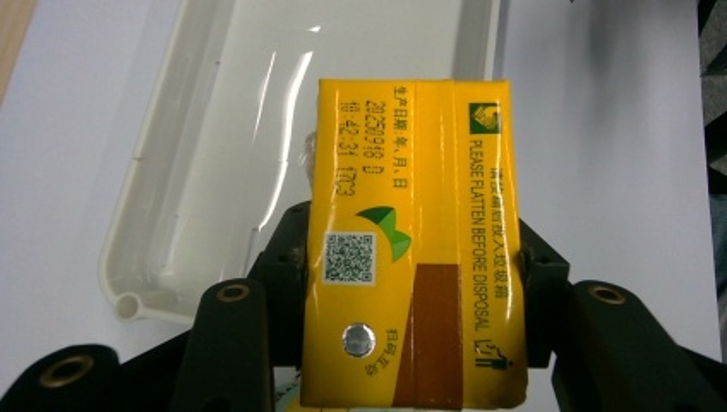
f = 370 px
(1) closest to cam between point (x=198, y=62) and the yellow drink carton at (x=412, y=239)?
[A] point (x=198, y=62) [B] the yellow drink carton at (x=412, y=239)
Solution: B
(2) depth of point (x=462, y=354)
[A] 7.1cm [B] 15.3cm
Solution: A
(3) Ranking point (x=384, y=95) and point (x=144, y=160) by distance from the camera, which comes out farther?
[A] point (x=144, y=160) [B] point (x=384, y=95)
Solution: A
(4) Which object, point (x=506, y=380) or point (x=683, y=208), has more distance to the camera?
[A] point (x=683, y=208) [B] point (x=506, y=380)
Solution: A
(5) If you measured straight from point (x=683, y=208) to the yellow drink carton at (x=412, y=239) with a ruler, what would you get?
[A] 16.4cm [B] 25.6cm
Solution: B
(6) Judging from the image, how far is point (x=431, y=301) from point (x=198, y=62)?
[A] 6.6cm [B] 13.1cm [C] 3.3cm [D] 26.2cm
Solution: D
